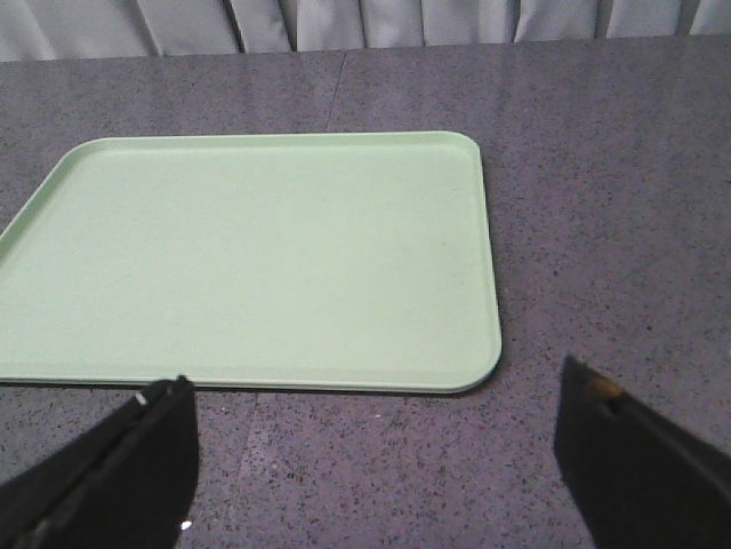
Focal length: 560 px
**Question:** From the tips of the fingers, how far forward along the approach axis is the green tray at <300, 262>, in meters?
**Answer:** 0.287 meters

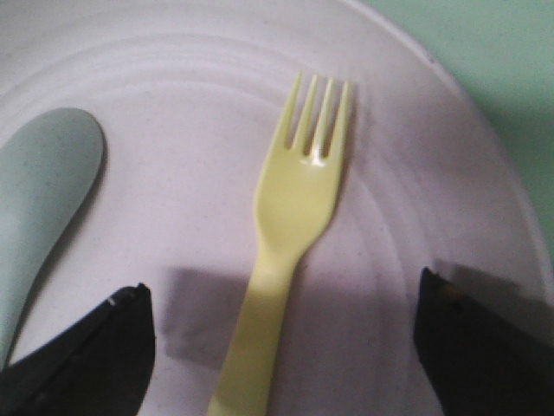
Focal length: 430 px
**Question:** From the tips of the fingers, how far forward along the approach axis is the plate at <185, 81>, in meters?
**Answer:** 0.058 meters

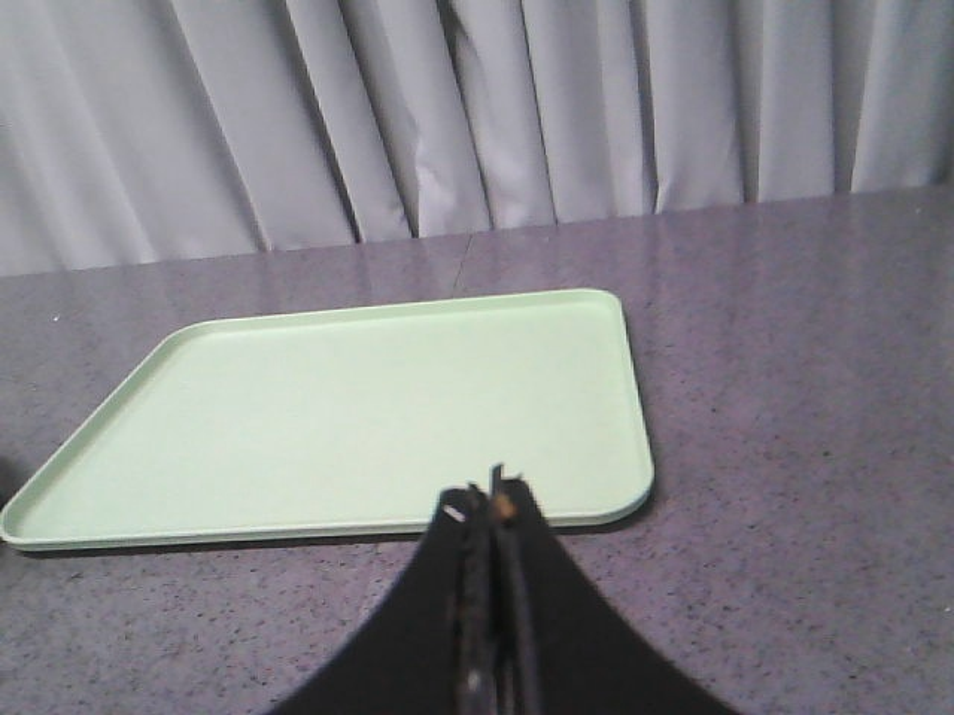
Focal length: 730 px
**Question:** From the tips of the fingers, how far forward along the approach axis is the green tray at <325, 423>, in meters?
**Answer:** 0.334 meters

